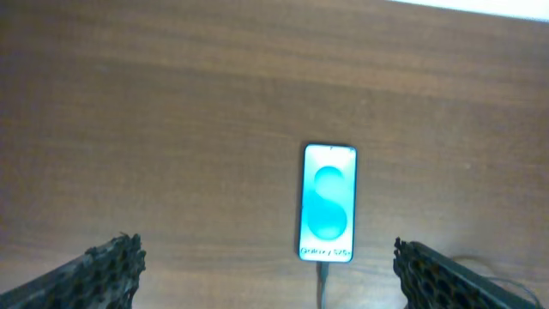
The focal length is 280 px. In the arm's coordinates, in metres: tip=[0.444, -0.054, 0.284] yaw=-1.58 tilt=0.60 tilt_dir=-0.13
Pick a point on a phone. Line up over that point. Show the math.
Phone: at (327, 231)
Spot straight below the gripper: (256, 208)
Gap right in the image ≈ 0.096 m
Gap up in the image ≈ -0.030 m
Image right, in the arm's axes = (cos(yaw), sin(yaw)) = (cos(-1.58), sin(-1.58)) = (-0.009, -1.000)
Image up, in the arm's axes = (-sin(yaw), cos(yaw)) = (1.000, -0.009)
Move = gap right × image right + gap up × image up = 0.096 × (-0.009, -1.000) + (-0.030) × (1.000, -0.009) = (-0.031, -0.096) m
New position = tip + move = (0.444, -0.054) + (-0.031, -0.096) = (0.413, -0.150) m
Length of the move = √((-0.031)² + (-0.096)²) = 0.101 m
Lined up before the move (within 0.02 m)? 0.101 ≥ 0.02, so no
